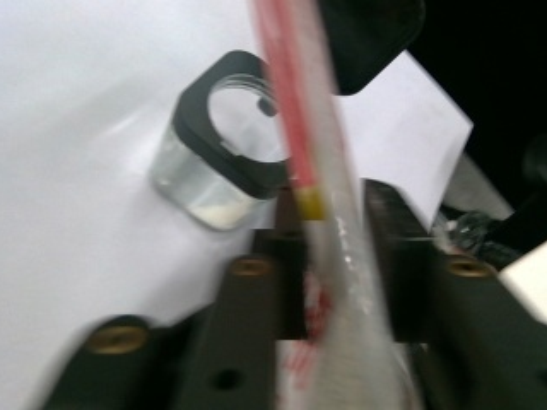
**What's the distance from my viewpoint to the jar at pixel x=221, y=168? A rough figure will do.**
Seen from the camera, the jar at pixel x=221, y=168 lies at a depth of 193 mm.

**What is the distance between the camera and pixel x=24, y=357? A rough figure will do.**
Pixel x=24, y=357 is at a depth of 190 mm.

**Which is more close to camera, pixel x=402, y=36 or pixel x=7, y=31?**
Of pixel x=402, y=36 and pixel x=7, y=31, the lower depth value goes to pixel x=402, y=36.

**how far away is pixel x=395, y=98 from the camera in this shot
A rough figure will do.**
The distance between the lens and pixel x=395, y=98 is 402 mm.

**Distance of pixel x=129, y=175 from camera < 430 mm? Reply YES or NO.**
YES

